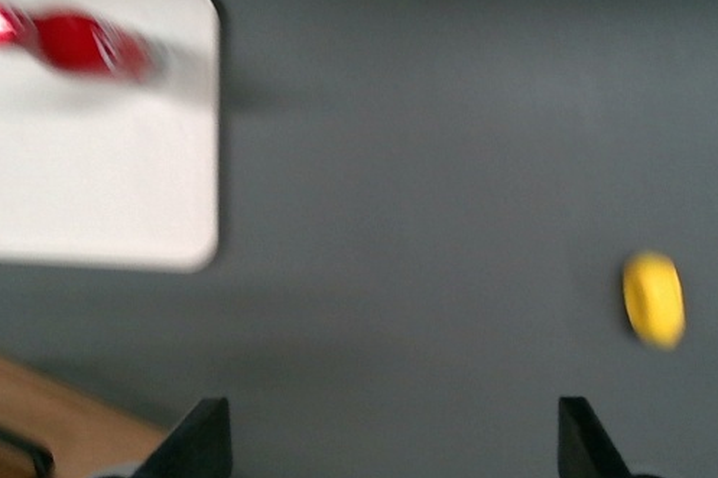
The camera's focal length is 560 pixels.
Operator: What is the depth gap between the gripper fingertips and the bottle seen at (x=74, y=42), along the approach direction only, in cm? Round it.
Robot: 27 centimeters
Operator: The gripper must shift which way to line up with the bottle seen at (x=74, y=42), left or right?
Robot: left
